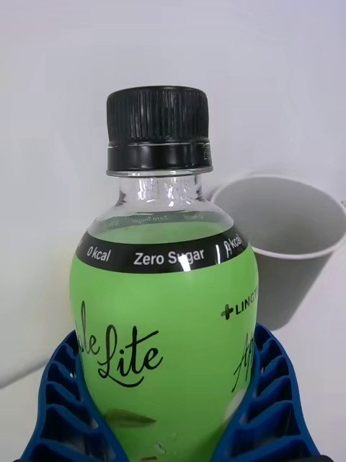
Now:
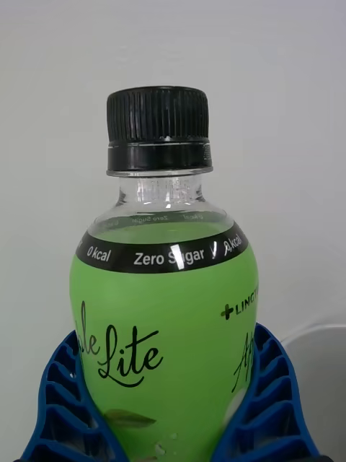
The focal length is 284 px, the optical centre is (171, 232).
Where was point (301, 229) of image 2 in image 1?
[246, 104]
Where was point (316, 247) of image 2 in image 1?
[254, 119]
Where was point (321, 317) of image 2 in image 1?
[252, 169]
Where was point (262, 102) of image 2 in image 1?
[231, 0]
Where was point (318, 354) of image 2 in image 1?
[247, 192]
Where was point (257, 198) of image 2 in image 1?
[220, 77]
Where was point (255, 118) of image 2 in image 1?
[225, 13]
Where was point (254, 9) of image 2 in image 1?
out of view
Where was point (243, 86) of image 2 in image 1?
out of view
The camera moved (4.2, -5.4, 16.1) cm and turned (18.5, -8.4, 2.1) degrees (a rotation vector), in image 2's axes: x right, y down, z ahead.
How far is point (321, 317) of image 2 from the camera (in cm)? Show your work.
In image 1: (252, 169)
Lens distortion: small
Without the rotation = (252, 169) rotated by (-18.5, 8.4, -2.1) degrees = (297, 257)
Disparity in y = 257 − 317 = -60 px
Pixels from centre = 257 − 232 = 25 px
Depth = (focal length × move down − pixels from centre × move ahead) ÷ disparity = (284 × (-5.4) − 25 × 16.1) ÷ (-60) = (-1533.6 − 402.5) ÷ (-60) = -1936.1 ÷ (-60) = 32.3 cm
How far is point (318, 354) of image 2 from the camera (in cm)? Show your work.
In image 1: (247, 192)
Lens distortion: small
Without the rotation = (247, 192) rotated by (-18.5, 8.4, -2.1) degrees = (295, 281)
Disparity in y = 281 − 354 = -73 px
Pixels from centre = 281 − 232 = 49 px
Depth = (focal length × move down − pixels from centre × move ahead) ÷ disparity = (284 × (-5.4) − 49 × 16.1) ÷ (-73) = (-1533.6 − 788.9) ÷ (-73) = -2322.5 ÷ (-73) = 31.8 cm
